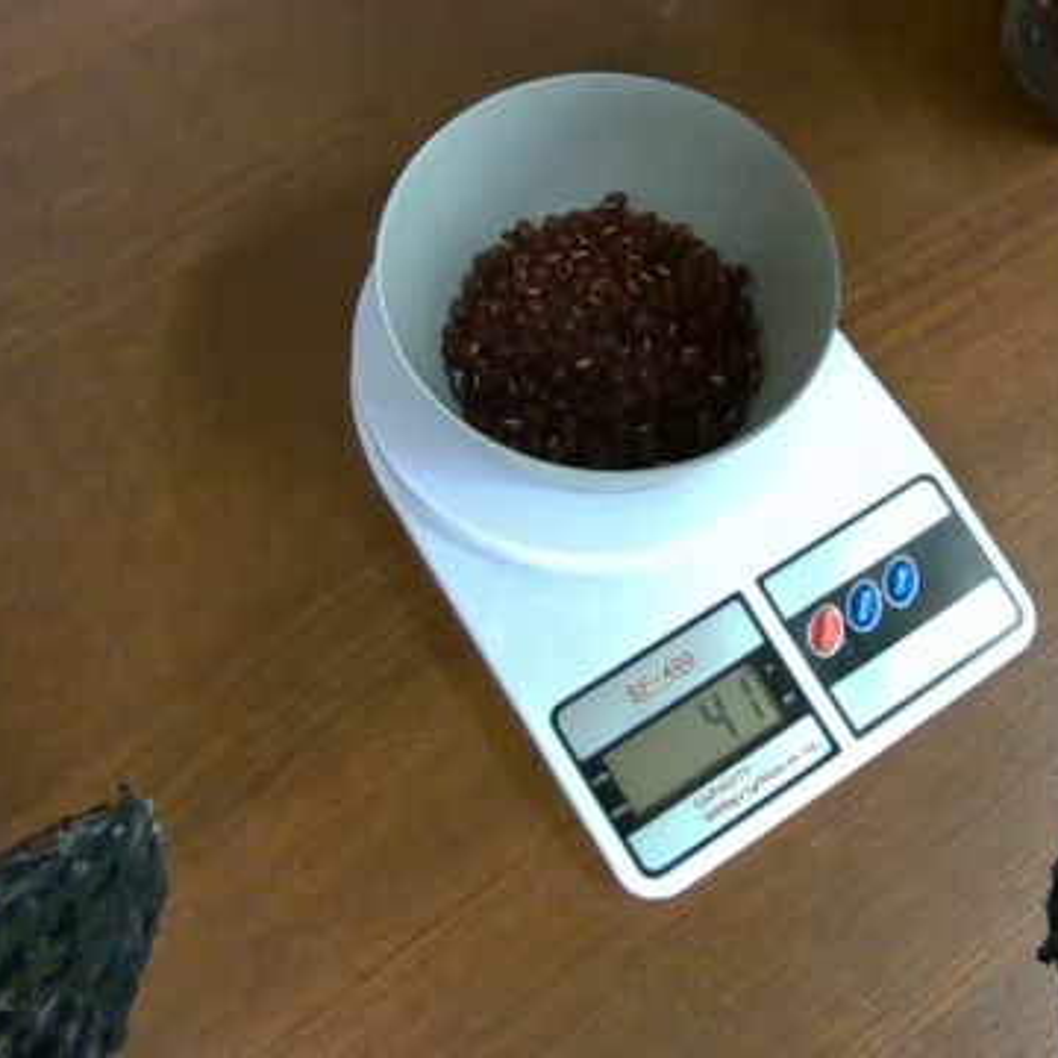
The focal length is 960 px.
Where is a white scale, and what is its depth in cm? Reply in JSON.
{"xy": [736, 618], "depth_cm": 28.5}
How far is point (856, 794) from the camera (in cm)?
29.2
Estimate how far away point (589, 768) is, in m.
0.270
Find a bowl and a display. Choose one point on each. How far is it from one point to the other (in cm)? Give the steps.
Bowl: at (574, 136), depth ≈ 27.6 cm
Display: at (724, 718), depth ≈ 27.8 cm
Gap in the image plane ≈ 17.4 cm
Depth gap = 27.8 - 27.6 = 0.2 cm
Distance = √(gap in the image plane² + depth gap²) = √(17.4² + 0.2²) = 17.4 cm
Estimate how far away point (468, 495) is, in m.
0.272
